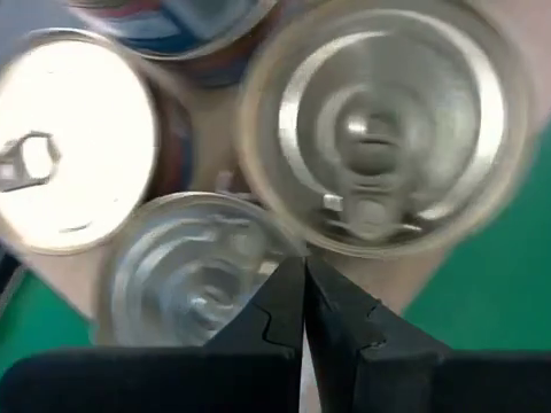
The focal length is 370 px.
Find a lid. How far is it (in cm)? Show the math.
Pixel: (64, 150)
Endpoints: (24, 245), (105, 41)
Apparent span = √((105 − 24)² + (245 − 41)²) = 219 px
Real span ≈ 8.5 cm
Distance = focal length × real span ÷ apparent span = 370 × 8.5 ÷ 219 = 14.4 cm
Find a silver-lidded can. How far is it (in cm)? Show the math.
Pixel: (386, 142)
Endpoints: (238, 129), (529, 129)
Apparent span = 529 − 238 = 291 px
Real span ≈ 8.8 cm
Distance = focal length × real span ÷ apparent span = 370 × 8.8 ÷ 291 = 11.2 cm
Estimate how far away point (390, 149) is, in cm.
11.8
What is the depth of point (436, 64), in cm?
11.4
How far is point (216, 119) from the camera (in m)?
0.175
